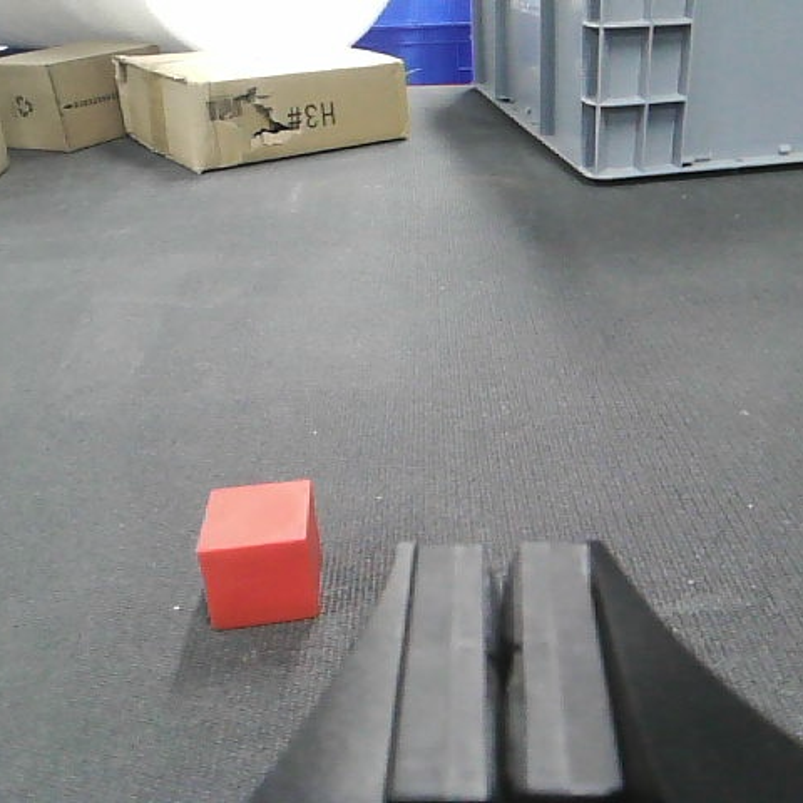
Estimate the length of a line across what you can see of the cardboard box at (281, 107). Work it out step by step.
Physical size ~ 32.4 cm
Edges: (124, 116), (405, 100)
Size in pixels = sqrt((405 - 124)**2 + (116 - 100)**2) = 281 px
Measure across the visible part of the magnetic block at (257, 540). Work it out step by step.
Physical size ~ 4.8 cm
Edges: (252, 485), (266, 623)
Size in pixels = sqrt((266 - 252)**2 + (623 - 485)**2) = 139 px
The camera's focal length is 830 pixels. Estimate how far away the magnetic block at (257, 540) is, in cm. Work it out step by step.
Distance = focal length * physical size / size in pixels = 830 * 4.8 / 139 = 28.7 cm
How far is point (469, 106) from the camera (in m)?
1.108
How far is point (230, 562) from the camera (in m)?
0.276
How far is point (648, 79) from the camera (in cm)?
71.3
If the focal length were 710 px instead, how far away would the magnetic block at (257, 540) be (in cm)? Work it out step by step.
Distance = focal length * physical size / size in pixels = 710 * 4.8 / 139 = 24.5 cm
